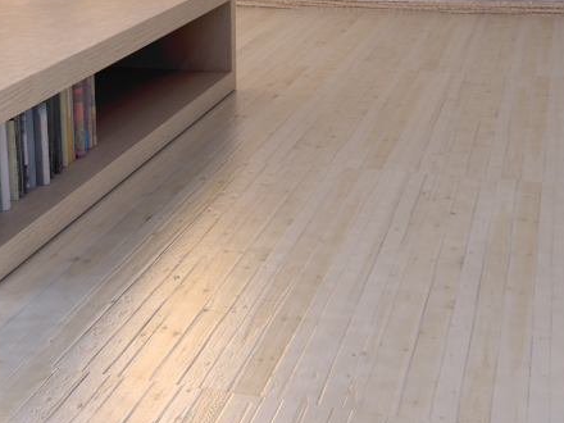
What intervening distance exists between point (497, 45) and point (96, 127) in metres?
1.64

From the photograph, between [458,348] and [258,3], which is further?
[258,3]

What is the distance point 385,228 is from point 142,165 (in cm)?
60

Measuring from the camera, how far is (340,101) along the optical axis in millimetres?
2946

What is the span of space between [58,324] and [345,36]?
2.37 meters

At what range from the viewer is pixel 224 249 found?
1942 mm

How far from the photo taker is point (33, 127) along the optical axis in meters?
2.05

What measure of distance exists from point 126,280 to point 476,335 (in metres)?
0.54

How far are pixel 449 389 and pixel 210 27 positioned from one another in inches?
67.7

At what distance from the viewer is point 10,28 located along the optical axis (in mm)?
2256

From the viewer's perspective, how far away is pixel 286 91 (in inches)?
120

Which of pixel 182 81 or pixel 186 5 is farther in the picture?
pixel 182 81

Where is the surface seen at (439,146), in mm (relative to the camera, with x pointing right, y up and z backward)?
(342, 144, -2549)

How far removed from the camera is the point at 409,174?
7.71 feet

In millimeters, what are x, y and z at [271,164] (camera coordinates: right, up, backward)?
(-24, 99, -2414)

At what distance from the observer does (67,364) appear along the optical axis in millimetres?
1527

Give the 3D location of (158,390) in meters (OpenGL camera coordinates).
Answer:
(-0.16, -0.23, -1.47)

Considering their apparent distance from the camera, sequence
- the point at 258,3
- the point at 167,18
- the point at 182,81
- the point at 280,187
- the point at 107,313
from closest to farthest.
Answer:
the point at 107,313, the point at 280,187, the point at 167,18, the point at 182,81, the point at 258,3

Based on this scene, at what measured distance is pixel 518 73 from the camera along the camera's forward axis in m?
3.26

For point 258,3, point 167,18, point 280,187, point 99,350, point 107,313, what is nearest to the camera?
point 99,350

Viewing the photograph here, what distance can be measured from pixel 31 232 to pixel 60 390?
19.2 inches

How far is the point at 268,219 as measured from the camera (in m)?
2.09

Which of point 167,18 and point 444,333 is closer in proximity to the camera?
point 444,333
